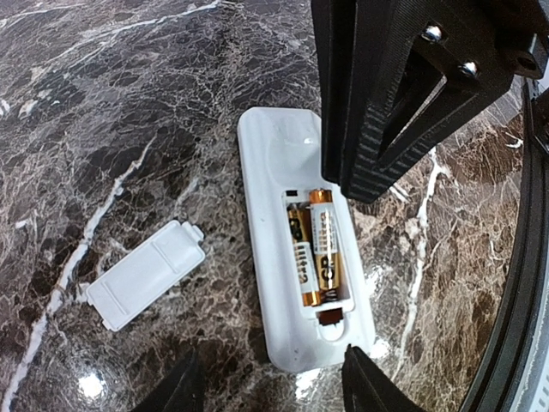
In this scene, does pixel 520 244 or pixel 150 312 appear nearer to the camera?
pixel 150 312

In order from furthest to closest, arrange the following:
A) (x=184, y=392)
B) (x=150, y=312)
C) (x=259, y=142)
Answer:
(x=259, y=142) → (x=150, y=312) → (x=184, y=392)

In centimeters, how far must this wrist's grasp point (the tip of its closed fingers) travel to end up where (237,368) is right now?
3.3

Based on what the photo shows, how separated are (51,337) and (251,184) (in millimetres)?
120

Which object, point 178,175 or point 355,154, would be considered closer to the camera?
point 355,154

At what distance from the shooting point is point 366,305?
12.1cm

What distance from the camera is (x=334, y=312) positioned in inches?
4.49

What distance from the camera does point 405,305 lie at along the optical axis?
0.144m

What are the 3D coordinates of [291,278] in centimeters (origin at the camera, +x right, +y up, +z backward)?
(1.0, -2.9, -11.8)

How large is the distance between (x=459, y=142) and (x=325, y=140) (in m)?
0.181

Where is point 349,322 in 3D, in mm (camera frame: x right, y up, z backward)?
(34, -48, -114)

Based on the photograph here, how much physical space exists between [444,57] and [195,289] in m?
0.133

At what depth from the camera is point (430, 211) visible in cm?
17.3

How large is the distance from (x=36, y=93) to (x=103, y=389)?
0.600 ft

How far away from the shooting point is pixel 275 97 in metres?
0.181

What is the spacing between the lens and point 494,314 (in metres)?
0.153

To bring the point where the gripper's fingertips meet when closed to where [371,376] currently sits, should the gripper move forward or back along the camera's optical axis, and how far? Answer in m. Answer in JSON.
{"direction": "back", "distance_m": 0.023}

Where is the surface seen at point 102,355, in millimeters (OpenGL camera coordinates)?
(-72, -65, -104)

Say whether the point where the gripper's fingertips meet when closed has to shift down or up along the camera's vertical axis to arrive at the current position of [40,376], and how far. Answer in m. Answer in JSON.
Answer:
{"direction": "down", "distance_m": 0.024}

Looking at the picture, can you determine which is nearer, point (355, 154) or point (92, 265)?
point (355, 154)

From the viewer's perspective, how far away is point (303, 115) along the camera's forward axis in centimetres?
15.3

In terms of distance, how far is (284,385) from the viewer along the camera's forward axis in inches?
4.58

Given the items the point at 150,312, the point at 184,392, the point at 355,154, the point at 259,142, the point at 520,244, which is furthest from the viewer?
the point at 520,244

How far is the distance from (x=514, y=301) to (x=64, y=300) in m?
0.288

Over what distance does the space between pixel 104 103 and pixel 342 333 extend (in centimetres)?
17.9

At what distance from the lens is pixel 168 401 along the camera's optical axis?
0.198 ft

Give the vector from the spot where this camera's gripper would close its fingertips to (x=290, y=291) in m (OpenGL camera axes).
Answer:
(0.007, 0.020, -0.024)
